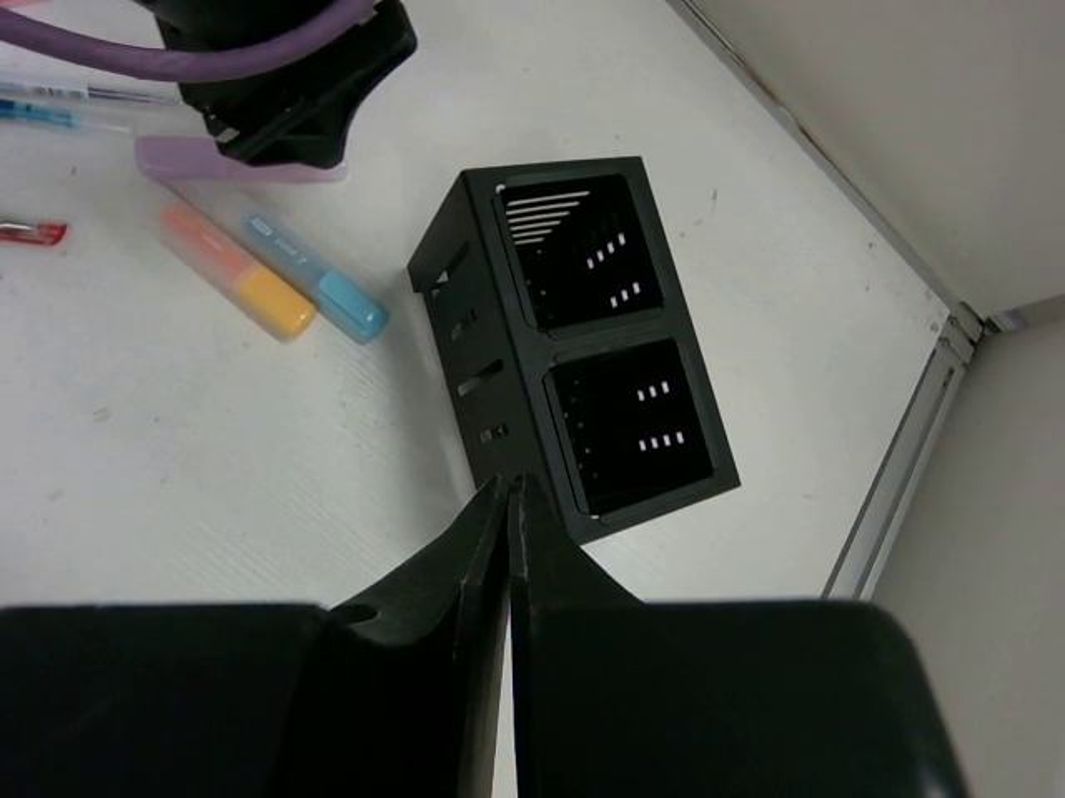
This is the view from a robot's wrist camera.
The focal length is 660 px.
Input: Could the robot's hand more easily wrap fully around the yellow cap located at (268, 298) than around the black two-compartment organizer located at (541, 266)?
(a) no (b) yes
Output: (b) yes
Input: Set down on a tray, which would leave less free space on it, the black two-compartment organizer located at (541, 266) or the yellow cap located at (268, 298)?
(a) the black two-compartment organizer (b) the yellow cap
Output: (a) the black two-compartment organizer
